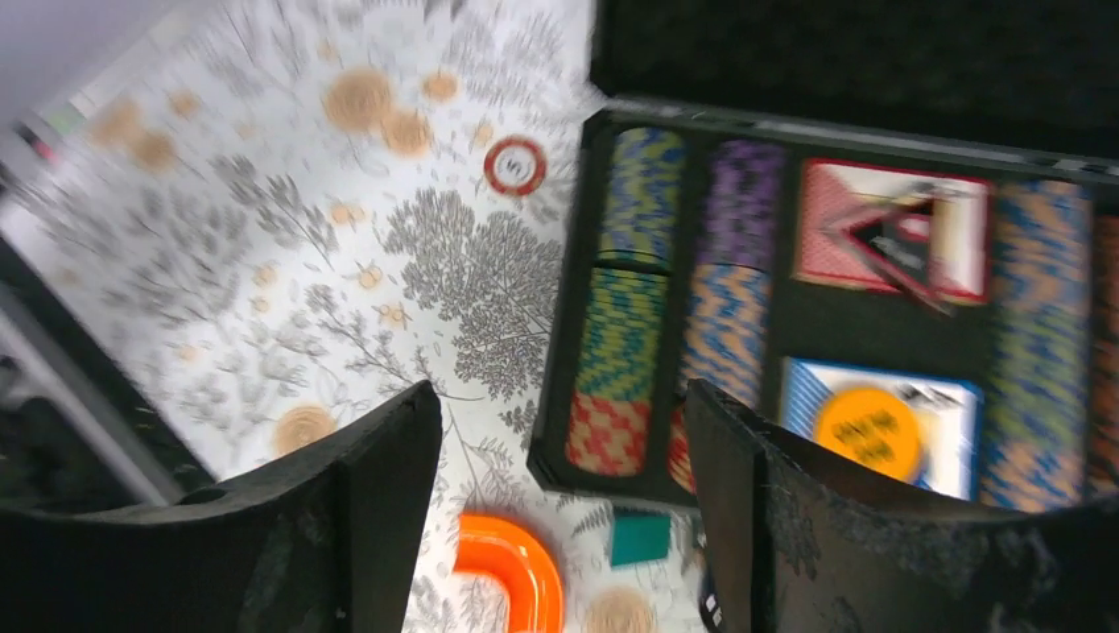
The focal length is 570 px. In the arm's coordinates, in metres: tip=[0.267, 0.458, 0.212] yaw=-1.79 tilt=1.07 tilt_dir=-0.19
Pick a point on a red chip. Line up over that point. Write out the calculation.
Red chip: at (515, 158)
Spot straight below the gripper: (581, 411)
Error right in the picture ≈ -0.042 m
Error up in the picture ≈ 0.162 m
Picture right, in the arm's axes = (cos(yaw), sin(yaw)) = (cos(-1.79), sin(-1.79)) = (-0.217, -0.976)
Picture up, in the arm's axes = (-sin(yaw), cos(yaw)) = (0.976, -0.217)
Move = error right * picture right + error up * picture up = -0.042 * (-0.217, -0.976) + 0.162 * (0.976, -0.217) = (0.167, 0.006) m
Goal = tip + move = (0.267, 0.458) + (0.167, 0.006) = (0.434, 0.464) m
Length of the move = sqrt(0.167^2 + 0.006^2) = 0.167 m
Lined up already (within 0.02 m)? 0.167 >= 0.02, so no
